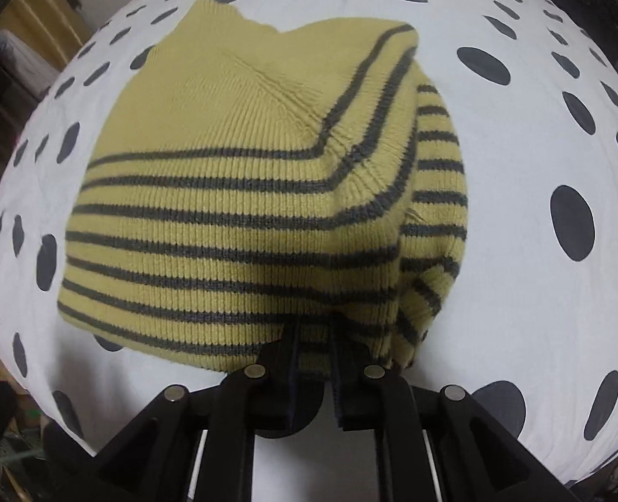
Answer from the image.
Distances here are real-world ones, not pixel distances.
Between the spot at [154, 376] and the spot at [276, 247], the distance is 13.7 cm.
Looking through the camera, the spot at [154, 376] is about 14.7 cm away.
Relative to the camera, the spot at [399, 40] sits at a depth of 11.3 cm.
The camera sees the spot at [105, 308] at a depth of 10.6 cm.
The segment joining the spot at [387, 122] and the spot at [228, 129] has a length of 7.2 cm.
